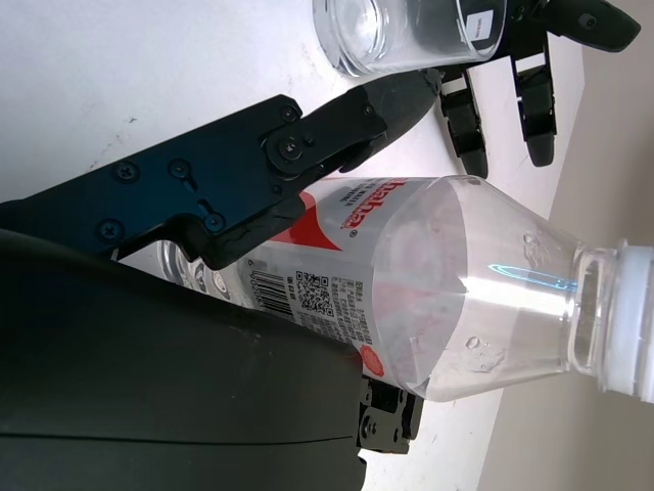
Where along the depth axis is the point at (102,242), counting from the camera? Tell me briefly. Maybe 6.6 centimeters.
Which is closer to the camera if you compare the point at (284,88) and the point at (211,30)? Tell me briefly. The point at (211,30), it seems.
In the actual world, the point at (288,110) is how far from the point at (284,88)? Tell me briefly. Best guess: 15.3 centimeters.
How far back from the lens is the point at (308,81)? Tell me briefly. Approximately 23.6 centimeters.
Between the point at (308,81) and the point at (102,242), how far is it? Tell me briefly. 19.7 centimeters or so.
